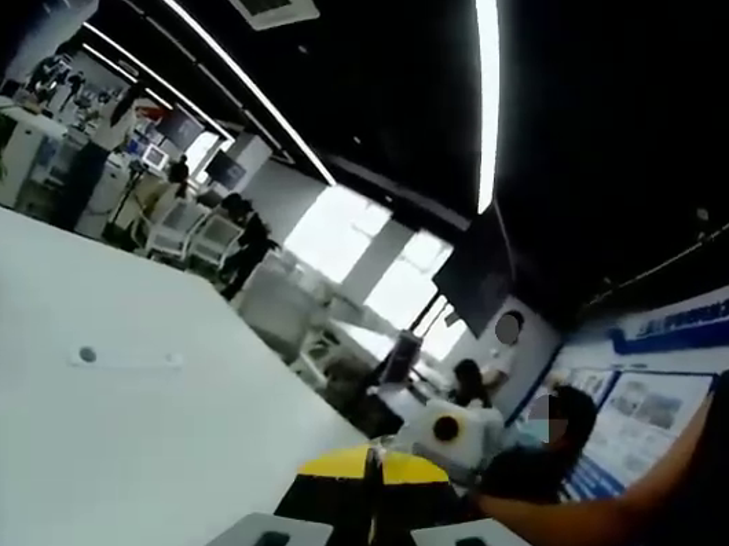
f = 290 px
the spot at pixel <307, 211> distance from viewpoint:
18.4 feet.
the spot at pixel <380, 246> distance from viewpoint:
17.0 feet.
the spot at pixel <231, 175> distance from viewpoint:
11.0 feet.
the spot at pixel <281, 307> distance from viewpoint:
5.3 feet.
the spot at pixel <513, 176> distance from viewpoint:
8.4 feet.
